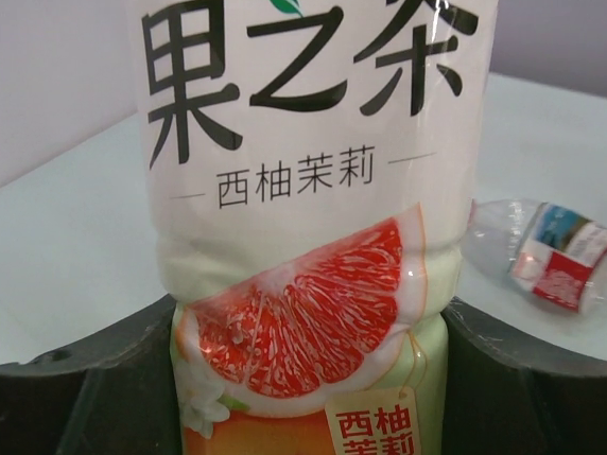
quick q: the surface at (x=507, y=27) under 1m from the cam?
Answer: Yes.
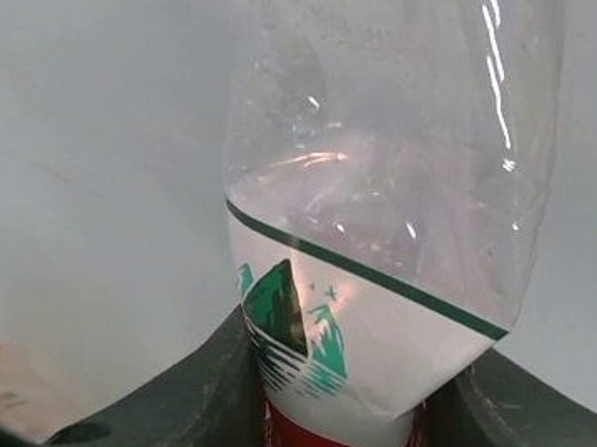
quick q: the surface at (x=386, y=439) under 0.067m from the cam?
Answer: No.
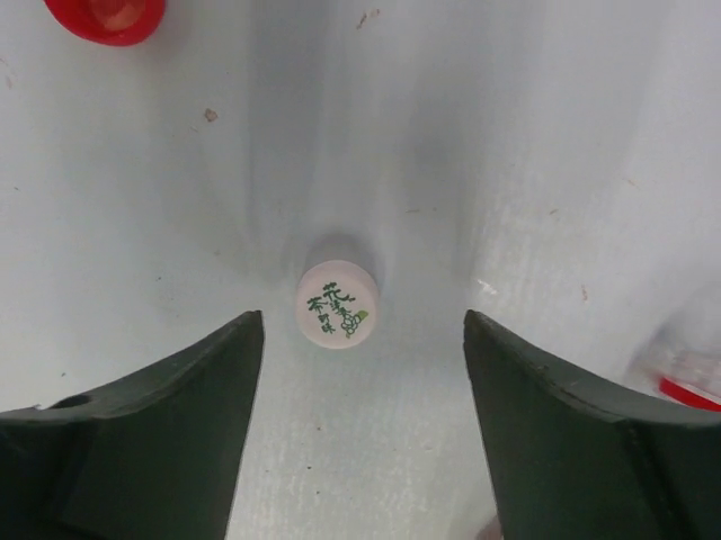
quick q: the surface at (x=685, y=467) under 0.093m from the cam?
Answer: Yes.
